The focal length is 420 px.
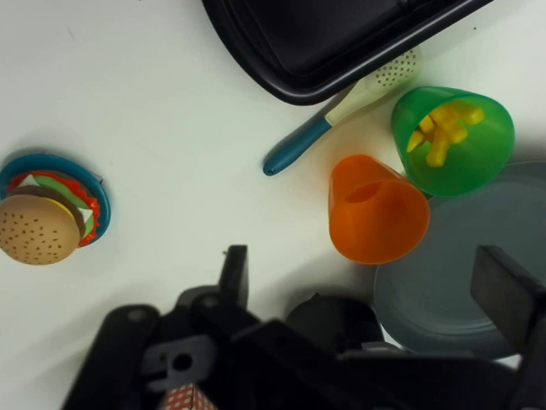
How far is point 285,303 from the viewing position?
1.528ft

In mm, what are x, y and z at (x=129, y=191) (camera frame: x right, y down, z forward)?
(-133, -12, 389)

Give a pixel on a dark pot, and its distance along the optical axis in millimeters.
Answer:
(330, 319), 417 millimeters

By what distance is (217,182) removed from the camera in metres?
0.389

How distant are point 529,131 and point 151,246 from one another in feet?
1.227

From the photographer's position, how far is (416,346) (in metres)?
0.471

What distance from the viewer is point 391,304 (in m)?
0.449

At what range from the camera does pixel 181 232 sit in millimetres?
414

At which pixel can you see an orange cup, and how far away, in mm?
[378, 222], 376 mm

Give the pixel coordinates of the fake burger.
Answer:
[34,228]

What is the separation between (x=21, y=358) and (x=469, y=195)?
52.7cm

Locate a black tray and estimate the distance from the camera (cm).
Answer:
(305, 51), 33.4 cm

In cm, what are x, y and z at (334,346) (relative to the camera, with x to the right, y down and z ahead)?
(5.7, 13.2, 38.8)

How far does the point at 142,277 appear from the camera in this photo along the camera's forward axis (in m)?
0.439

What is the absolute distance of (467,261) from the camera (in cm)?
44.5

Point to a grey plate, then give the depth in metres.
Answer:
(527,222), 0.422 metres

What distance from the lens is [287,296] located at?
1.513 ft

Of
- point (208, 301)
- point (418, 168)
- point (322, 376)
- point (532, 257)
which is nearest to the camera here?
point (322, 376)

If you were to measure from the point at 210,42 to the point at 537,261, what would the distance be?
0.400 m

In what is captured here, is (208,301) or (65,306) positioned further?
(65,306)

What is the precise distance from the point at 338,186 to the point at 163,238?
184 mm

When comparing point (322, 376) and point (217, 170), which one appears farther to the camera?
point (217, 170)

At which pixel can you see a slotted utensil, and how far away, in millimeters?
(300, 145), 362 millimeters
